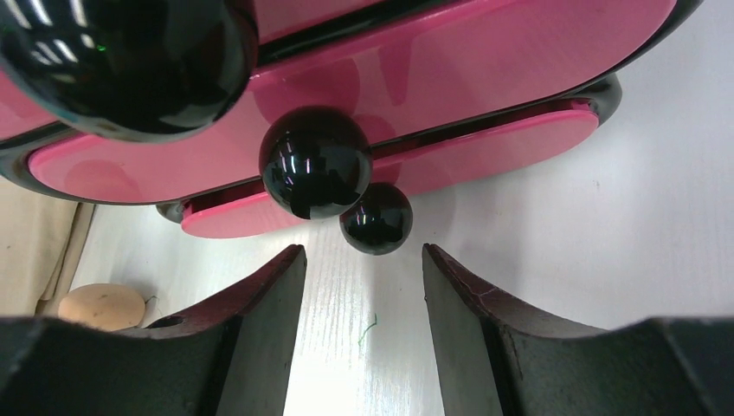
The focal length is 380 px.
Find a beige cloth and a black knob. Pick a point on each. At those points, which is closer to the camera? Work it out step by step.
Beige cloth: at (44, 221), depth: about 22.6 cm
Black knob: at (376, 223), depth: about 14.1 cm
Comparison: 14.1 < 22.6
Answer: black knob
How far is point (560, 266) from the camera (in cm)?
16.3
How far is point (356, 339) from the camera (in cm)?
18.2
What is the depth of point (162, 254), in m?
0.224
